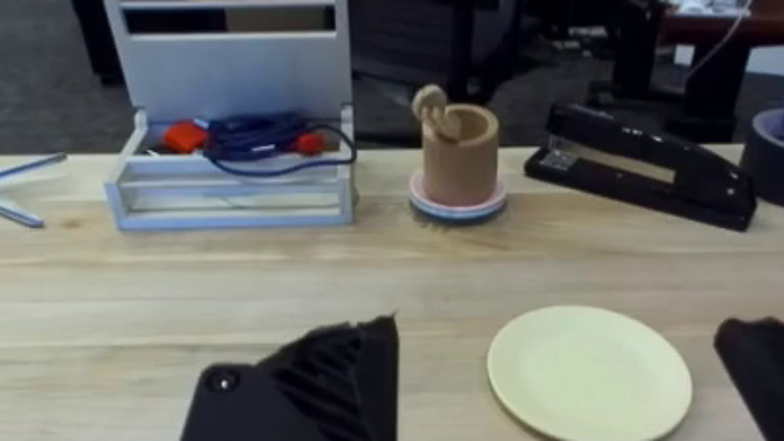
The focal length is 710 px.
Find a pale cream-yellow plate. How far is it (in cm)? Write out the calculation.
Location: (589, 373)
Edges: (489, 353), (691, 404)
Size in pixels = √((691 − 489)² + (404 − 353)²) = 208 px
Actual size ≈ 11.6 cm
Distance from the camera = focal length × actual size ÷ size in pixels = 710 × 11.6 ÷ 208 = 39.6 cm
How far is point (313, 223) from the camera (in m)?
0.555
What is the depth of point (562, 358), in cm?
42.9
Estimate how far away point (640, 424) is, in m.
0.386
